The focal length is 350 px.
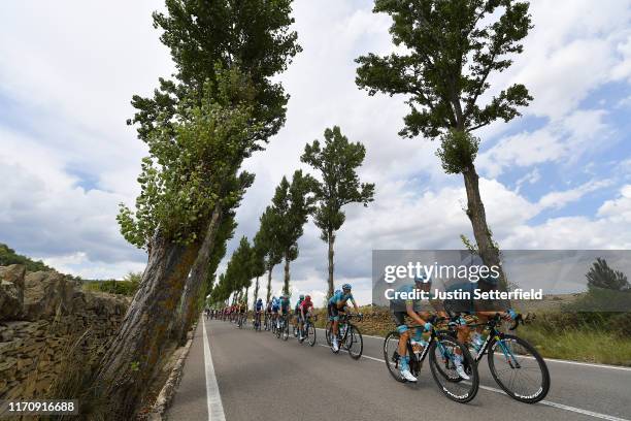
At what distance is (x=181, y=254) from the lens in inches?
231

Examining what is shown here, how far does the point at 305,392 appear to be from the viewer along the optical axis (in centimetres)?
576

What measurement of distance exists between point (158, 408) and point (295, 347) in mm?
8048

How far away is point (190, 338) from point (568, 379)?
16.6m

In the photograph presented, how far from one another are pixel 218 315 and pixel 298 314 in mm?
59397

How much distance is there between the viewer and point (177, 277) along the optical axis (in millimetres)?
5691

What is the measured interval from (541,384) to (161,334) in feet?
17.5

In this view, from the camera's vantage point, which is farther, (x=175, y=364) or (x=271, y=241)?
(x=271, y=241)

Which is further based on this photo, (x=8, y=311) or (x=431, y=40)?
(x=431, y=40)

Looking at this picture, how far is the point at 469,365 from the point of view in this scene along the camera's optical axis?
503 centimetres

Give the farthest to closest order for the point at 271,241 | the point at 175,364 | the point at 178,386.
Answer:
1. the point at 271,241
2. the point at 175,364
3. the point at 178,386

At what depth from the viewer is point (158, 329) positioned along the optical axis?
5.26m

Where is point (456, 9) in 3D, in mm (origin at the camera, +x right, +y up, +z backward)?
(4897, 6978, -12156)

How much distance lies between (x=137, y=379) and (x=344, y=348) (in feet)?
20.4

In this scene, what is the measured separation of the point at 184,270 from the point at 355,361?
16.6 feet

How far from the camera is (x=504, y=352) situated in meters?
4.88

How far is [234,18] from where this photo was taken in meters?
12.4

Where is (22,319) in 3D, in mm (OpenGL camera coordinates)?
(-3096, -1148, -3688)

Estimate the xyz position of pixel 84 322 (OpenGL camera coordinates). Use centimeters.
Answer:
(-361, -174, -545)

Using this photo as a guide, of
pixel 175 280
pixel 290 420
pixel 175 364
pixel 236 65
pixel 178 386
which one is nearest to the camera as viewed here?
pixel 290 420

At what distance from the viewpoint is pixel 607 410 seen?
4.11m

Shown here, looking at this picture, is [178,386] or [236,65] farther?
[236,65]

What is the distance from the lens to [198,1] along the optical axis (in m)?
11.7
